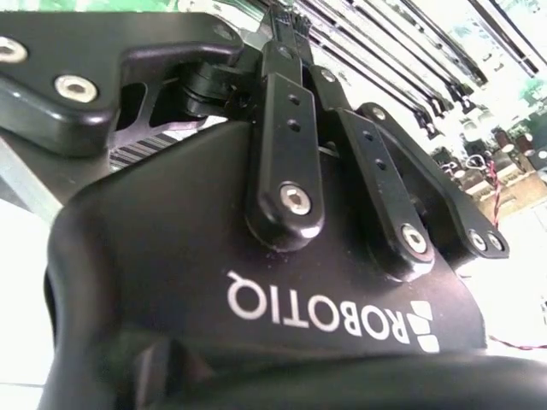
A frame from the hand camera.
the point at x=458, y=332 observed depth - 8.1 cm
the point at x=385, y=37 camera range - 14.6 cm
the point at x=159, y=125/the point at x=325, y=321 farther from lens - the point at x=159, y=125
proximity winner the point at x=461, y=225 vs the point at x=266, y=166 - the point at x=266, y=166
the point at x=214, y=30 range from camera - 11.7 cm
